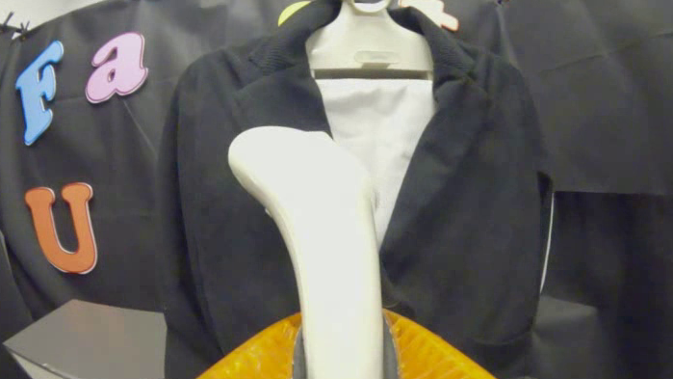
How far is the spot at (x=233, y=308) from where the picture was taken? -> 245 millimeters
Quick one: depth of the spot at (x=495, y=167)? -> 273 millimeters
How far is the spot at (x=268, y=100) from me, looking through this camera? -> 260 millimeters
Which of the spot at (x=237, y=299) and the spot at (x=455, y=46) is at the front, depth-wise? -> The spot at (x=237, y=299)
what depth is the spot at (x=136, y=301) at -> 674 millimeters
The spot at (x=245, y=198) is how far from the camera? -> 253 millimeters
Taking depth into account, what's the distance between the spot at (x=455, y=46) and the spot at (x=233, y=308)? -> 373 millimeters
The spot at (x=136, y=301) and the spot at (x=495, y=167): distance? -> 904 millimeters
